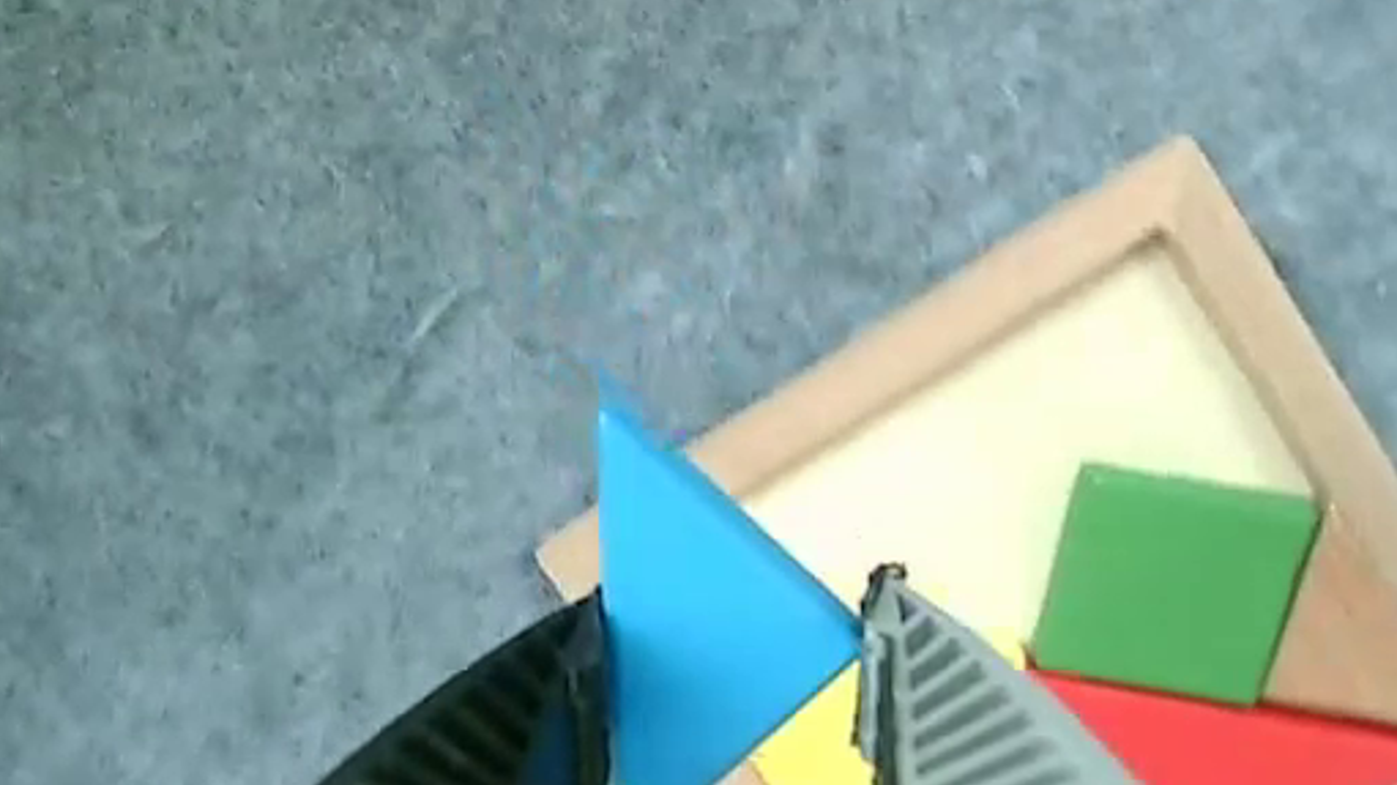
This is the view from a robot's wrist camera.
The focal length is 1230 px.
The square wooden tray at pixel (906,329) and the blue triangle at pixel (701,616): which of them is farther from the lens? The square wooden tray
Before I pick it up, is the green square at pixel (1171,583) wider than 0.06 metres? No
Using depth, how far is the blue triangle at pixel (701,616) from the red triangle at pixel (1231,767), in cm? 12.1 centimetres
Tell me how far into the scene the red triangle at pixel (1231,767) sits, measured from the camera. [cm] 20.2 centimetres
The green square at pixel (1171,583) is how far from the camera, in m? 0.195 metres
